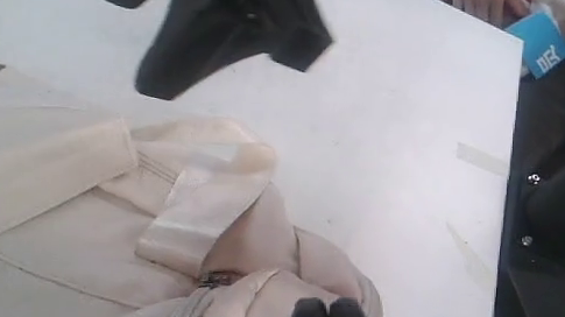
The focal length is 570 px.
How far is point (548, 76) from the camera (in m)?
0.867
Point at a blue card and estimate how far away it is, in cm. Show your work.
Position in the image: (544, 48)
Edges: (525, 17), (552, 67)
Size in the image = sqrt((552 - 525)^2 + (67 - 17)^2) = 57 px
True size: about 8.2 cm
Distance from the camera = focal length * true size / size in the image = 570 * 8.2 / 57 = 82.0 cm
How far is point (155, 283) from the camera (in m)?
0.312
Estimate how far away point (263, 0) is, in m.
0.239
